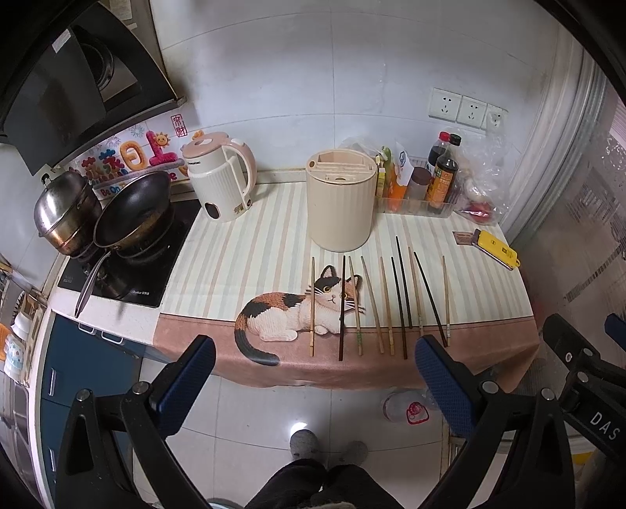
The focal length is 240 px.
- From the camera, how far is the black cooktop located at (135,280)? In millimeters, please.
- 564 mm
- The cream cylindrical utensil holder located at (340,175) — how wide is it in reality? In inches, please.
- 5.5 in
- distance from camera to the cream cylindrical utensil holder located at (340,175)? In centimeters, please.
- 43.5 cm
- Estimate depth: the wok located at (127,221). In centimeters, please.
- 61.3 cm
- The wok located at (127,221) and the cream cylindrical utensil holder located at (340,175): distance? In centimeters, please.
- 69.9 cm
